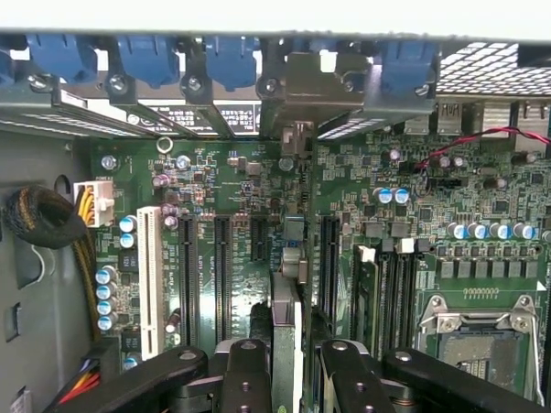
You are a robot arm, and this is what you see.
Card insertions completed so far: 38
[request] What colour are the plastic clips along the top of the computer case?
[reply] Blue
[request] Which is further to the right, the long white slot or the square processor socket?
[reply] The square processor socket is to the right of the long white slot.
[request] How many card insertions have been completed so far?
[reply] 38 insertions
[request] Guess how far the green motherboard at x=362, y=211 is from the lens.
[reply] 0.213 m.
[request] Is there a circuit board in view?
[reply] Yes, a circuit board is in view.
